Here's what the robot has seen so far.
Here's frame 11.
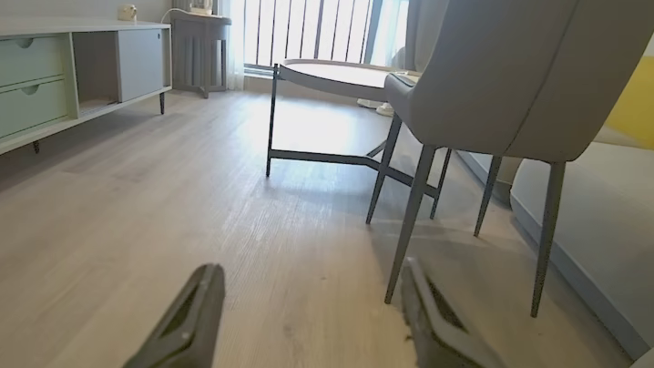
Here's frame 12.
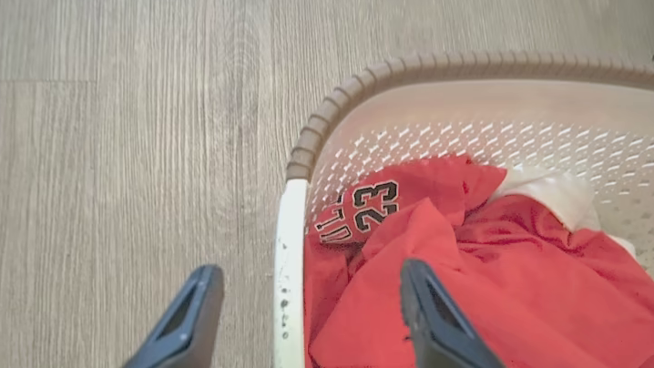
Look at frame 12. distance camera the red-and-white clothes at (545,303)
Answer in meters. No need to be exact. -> 0.3 m
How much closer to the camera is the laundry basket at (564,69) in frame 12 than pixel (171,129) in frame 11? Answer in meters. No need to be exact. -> 2.3 m
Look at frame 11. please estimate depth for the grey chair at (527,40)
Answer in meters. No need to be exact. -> 0.9 m
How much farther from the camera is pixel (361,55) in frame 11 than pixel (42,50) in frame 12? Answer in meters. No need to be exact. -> 3.7 m
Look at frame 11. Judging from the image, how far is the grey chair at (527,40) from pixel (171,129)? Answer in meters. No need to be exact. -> 2.1 m
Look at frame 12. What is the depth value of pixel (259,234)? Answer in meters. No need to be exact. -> 0.3 m
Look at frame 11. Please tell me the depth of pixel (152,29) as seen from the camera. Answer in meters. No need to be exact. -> 2.4 m
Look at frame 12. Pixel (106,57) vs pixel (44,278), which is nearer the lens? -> pixel (44,278)
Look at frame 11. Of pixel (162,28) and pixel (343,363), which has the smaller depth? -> pixel (343,363)
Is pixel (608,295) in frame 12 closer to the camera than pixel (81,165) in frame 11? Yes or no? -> yes
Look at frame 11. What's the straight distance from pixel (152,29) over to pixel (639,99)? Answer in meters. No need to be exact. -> 2.4 m
